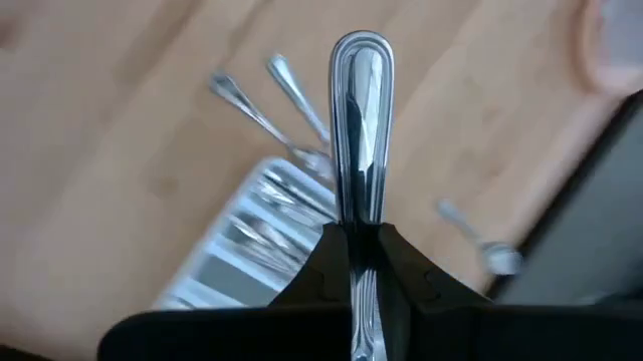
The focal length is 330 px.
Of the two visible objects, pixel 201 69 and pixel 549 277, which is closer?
pixel 201 69

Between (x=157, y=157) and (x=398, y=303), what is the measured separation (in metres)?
0.316

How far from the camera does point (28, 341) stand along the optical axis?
0.324 m

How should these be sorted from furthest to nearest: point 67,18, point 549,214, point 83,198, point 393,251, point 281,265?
point 549,214 → point 281,265 → point 83,198 → point 67,18 → point 393,251

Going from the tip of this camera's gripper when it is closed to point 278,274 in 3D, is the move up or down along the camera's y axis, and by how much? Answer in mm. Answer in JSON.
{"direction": "down", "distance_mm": 90}

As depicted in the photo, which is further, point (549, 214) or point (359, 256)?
point (549, 214)

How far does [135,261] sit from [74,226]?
0.065 meters

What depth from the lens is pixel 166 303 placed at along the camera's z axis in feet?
1.153

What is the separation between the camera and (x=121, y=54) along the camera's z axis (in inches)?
11.45

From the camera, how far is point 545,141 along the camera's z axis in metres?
0.475

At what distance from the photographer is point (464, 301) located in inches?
2.36

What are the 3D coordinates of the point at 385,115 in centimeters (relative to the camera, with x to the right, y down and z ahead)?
(1.9, -2.0, 9.8)

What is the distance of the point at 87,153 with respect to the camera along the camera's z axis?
0.988ft

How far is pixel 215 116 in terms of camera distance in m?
0.328

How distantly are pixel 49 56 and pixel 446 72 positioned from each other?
1.333 feet

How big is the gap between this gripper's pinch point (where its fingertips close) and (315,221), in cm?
27.4

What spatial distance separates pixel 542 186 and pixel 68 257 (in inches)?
24.29

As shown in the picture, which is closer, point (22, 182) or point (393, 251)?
point (393, 251)

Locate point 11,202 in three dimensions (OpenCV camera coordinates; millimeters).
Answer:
(-283, 19, 292)

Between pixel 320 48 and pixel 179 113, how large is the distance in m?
0.160

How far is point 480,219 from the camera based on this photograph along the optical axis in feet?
1.546

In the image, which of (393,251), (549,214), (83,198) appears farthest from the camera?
(549,214)

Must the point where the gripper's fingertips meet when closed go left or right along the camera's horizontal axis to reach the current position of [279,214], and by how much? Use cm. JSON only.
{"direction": "left", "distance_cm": 5.9}

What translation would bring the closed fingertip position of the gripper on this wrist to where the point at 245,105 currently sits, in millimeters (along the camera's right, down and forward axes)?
(-90, -97, 225)

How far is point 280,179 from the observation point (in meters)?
0.355

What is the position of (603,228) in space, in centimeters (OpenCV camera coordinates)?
(46.0, 7.6, 52.6)

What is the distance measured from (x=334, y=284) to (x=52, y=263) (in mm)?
369
